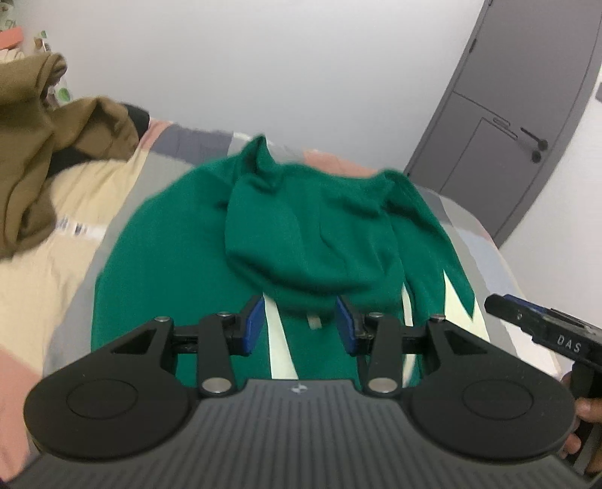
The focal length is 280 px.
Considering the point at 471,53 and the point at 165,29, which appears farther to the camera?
the point at 471,53

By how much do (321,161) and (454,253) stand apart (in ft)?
1.160

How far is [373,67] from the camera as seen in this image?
134.4 cm

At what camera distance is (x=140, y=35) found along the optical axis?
3.235ft

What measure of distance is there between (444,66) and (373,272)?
5.655ft

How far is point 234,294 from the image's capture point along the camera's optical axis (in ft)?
0.987

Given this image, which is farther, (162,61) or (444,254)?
(162,61)

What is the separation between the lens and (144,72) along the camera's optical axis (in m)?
1.137

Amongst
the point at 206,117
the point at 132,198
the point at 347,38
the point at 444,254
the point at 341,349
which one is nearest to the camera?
the point at 341,349

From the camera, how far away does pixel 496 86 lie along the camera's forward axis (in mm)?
1107

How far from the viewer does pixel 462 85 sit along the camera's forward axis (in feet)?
4.516

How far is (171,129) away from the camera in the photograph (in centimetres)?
57.7

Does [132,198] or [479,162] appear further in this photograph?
[479,162]

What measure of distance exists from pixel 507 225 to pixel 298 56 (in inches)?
53.87

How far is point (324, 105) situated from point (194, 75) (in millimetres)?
754

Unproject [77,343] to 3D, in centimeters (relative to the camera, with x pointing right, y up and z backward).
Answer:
(-22.8, -10.3, -20.5)

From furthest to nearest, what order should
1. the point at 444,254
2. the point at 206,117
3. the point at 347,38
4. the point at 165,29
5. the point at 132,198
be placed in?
the point at 206,117
the point at 347,38
the point at 165,29
the point at 444,254
the point at 132,198

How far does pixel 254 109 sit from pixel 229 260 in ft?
4.466

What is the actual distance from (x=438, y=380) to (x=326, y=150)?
1742 mm

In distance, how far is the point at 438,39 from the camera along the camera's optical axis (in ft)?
3.991

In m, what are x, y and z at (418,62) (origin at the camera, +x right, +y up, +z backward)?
(0.707, 1.082, -1.327)

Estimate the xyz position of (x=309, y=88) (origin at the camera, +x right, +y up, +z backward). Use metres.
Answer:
(0.050, 0.852, -1.400)

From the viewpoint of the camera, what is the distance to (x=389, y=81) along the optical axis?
4.627ft
